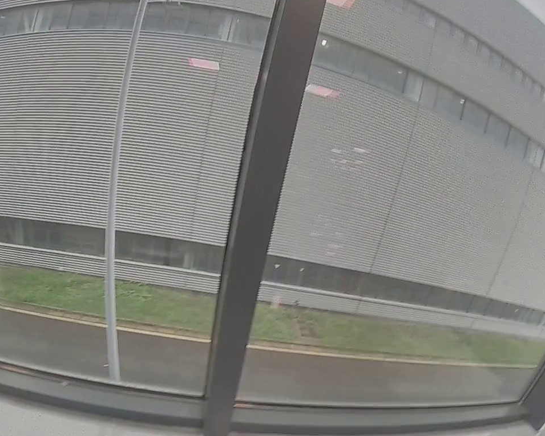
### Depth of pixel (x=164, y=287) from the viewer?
0.697m

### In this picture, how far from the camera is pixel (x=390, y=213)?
0.725m

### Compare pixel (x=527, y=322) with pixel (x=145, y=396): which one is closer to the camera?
Pixel (x=145, y=396)

